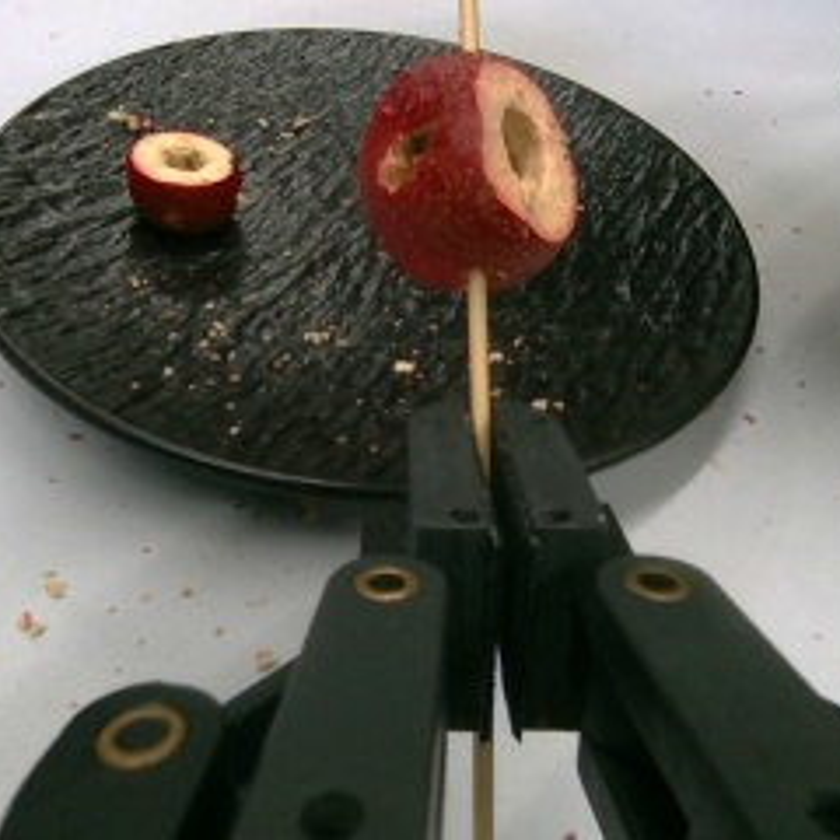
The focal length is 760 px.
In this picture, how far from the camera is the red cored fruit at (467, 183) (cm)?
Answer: Its depth is about 8.5 cm.
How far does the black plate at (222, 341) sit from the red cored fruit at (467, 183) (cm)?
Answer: That's roughly 10.4 cm.
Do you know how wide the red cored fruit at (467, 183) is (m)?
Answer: That'd be about 0.025 m.
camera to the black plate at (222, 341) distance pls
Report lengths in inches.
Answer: Somewhere near 6.9 in.
